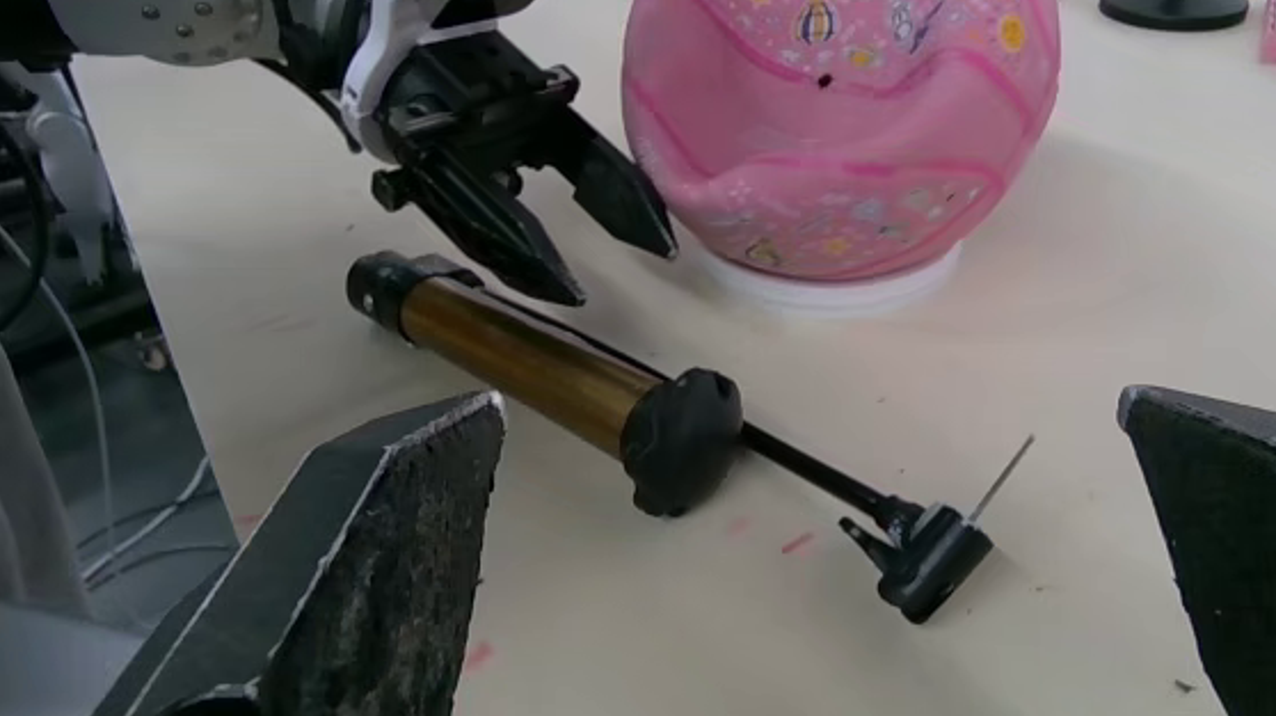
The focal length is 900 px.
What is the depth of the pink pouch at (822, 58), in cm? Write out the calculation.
True size ≈ 15.8 cm
Endpoints: (625, 58), (1059, 58)
Size in the image = 1059 - 625 = 434 px
Depth = focal length · true size / size in the image = 900 · 15.8 / 434 = 32.8 cm
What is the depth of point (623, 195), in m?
0.33
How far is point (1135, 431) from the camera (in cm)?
10.2
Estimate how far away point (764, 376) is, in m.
0.32
